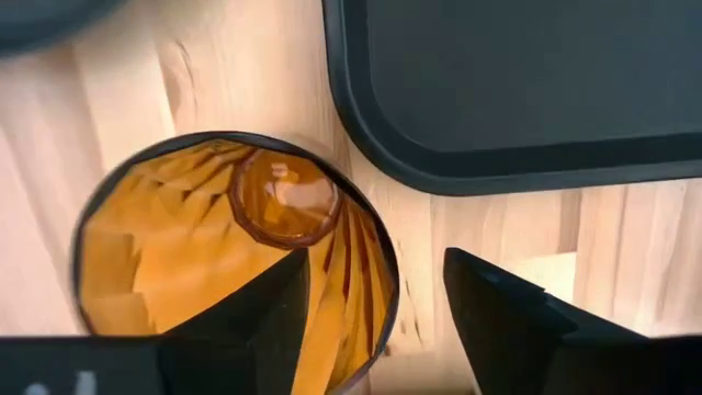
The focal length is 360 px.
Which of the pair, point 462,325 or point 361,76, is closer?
point 462,325

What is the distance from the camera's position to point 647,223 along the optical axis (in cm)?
21.6

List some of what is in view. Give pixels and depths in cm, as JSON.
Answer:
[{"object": "cup", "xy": [219, 241], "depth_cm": 20.3}]

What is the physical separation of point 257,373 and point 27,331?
0.806ft

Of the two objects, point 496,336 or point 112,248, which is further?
point 112,248

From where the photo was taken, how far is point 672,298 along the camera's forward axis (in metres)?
0.233

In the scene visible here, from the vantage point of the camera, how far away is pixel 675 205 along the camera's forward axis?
8.40 inches

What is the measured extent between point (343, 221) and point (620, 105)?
0.166 metres

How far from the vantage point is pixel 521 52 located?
18.4 centimetres

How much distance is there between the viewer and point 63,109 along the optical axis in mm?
182

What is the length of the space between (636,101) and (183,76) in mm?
244

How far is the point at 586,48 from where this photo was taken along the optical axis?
185 mm

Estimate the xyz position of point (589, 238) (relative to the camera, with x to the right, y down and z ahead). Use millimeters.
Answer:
(148, 24, 217)

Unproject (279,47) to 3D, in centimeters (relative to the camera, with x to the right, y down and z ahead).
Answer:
(-3.5, -7.7, 17.9)

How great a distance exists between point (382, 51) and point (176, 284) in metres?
0.176

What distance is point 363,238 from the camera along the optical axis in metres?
0.206

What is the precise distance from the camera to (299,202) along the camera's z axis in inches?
7.83
